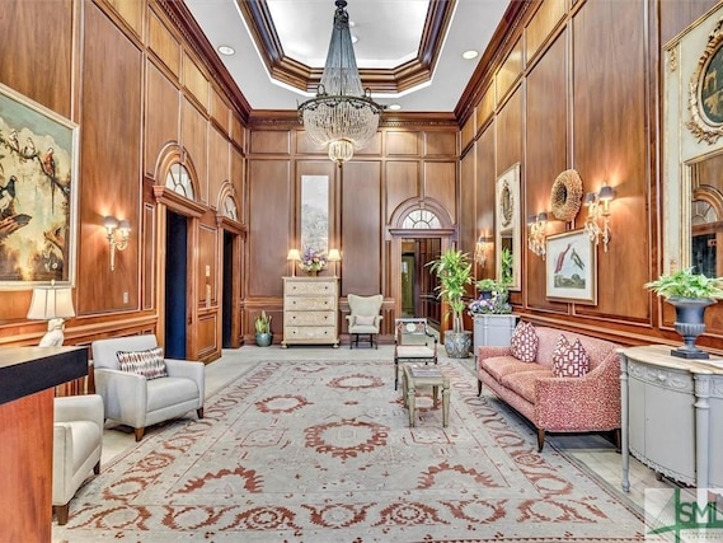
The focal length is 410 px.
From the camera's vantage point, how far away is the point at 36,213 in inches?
131

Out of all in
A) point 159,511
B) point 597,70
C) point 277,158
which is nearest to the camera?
point 159,511

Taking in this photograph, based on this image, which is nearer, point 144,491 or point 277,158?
point 144,491

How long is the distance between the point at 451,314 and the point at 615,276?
17.9 feet

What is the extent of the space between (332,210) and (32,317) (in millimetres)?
6580

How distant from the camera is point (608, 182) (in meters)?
3.73

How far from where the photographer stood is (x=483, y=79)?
7.24m

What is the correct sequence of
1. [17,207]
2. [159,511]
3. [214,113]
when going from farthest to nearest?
[214,113], [17,207], [159,511]

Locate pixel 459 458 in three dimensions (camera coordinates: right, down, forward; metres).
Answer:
(0.78, 1.48, 3.27)

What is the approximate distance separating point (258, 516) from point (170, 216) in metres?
5.46

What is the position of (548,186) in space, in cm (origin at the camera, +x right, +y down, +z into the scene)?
(224, -102, 493)

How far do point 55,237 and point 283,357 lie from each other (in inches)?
181

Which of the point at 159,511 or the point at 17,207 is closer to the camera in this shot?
the point at 159,511

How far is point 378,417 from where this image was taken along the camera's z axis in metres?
4.23

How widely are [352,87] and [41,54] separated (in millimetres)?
3569

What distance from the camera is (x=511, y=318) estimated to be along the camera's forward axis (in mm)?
5745

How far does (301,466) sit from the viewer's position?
10.4 ft

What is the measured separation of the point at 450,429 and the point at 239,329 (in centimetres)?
602

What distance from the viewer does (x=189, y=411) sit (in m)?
4.14

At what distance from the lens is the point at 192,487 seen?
9.37 ft

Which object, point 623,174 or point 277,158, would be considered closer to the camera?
point 623,174

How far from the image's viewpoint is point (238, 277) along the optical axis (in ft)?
29.1

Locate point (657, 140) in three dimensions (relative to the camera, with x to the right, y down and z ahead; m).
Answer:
(2.26, -1.00, 3.12)
